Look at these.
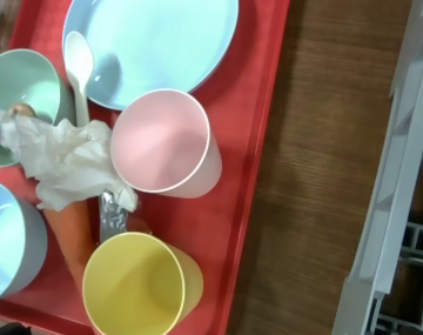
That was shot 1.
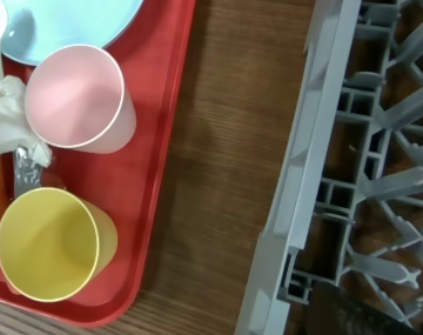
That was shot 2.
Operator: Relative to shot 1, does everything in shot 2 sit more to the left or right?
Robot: Left
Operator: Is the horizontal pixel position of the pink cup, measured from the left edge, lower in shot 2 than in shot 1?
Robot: Yes
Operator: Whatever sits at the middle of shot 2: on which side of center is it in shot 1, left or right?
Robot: Right
